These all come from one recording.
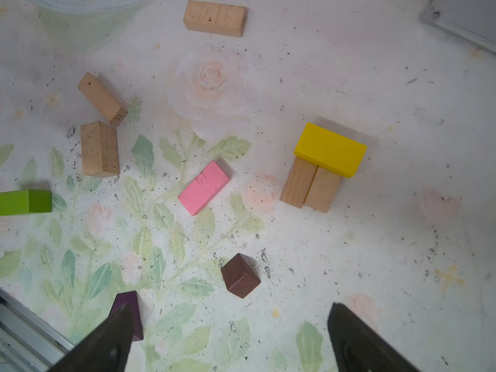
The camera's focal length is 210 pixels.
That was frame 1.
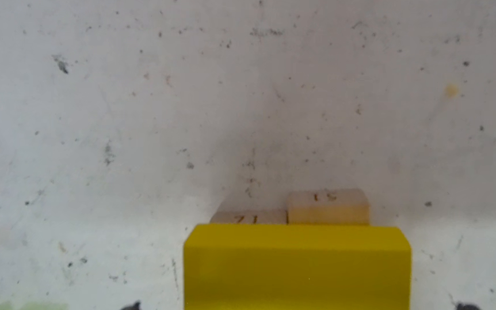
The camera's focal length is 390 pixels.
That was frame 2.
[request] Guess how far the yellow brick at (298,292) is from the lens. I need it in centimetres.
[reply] 10.5
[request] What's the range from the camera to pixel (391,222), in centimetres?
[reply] 12.9
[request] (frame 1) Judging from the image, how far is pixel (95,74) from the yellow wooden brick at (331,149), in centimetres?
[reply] 32.8
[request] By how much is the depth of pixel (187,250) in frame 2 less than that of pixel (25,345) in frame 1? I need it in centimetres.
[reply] 15.6
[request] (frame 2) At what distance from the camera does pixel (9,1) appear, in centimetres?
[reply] 13.1
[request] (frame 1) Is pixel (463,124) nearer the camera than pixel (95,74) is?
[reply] Yep
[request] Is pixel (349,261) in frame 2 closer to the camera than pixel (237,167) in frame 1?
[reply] Yep
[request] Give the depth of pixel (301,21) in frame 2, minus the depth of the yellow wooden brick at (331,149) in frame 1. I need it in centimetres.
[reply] -9.2
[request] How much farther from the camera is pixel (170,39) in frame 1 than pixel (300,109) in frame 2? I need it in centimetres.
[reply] 15.3
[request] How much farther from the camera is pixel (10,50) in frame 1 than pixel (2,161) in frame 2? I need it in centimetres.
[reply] 16.9
